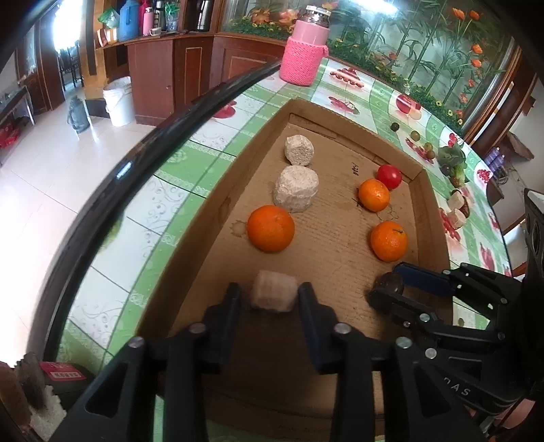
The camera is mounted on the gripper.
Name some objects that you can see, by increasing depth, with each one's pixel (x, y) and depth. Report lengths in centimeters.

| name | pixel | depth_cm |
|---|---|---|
| shallow cardboard box | [269, 386] | 10.3 |
| orange fruit | [270, 228] | 13.0 |
| orange fruit | [389, 240] | 14.5 |
| orange fruit | [373, 193] | 17.2 |
| red cherry tomato | [389, 175] | 20.2 |
| white plastic bucket | [117, 95] | 98.7 |

